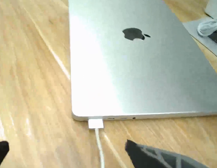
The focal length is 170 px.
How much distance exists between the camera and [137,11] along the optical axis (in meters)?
0.361

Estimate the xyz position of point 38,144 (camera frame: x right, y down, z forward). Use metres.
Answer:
(-0.077, 0.069, 0.178)

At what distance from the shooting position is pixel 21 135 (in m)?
0.180

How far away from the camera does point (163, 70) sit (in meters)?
0.260

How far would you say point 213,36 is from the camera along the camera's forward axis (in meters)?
0.376

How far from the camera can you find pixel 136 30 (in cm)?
31.5

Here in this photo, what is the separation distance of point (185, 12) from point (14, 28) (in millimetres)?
392

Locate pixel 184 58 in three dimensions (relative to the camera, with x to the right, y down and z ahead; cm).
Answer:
(11.9, -4.0, 28.5)

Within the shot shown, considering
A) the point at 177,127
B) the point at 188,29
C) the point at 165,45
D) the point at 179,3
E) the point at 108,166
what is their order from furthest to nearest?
the point at 179,3 → the point at 188,29 → the point at 165,45 → the point at 177,127 → the point at 108,166

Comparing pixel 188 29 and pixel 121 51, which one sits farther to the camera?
pixel 188 29

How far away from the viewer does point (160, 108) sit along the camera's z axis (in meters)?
0.218

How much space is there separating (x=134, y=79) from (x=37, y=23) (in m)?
0.227

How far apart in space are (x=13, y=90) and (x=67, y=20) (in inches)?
7.74

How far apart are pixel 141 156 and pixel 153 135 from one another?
124 mm

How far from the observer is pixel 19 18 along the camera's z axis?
333 mm

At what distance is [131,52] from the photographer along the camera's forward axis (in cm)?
27.6

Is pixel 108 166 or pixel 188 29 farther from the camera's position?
pixel 188 29

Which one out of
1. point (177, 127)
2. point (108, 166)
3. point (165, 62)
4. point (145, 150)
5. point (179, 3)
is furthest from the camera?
point (179, 3)

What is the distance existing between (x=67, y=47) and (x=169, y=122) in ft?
0.635

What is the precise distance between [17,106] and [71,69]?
9.1cm

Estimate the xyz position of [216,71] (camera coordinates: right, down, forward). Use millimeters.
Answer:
(185, -22, 306)

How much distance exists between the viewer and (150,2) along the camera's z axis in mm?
395
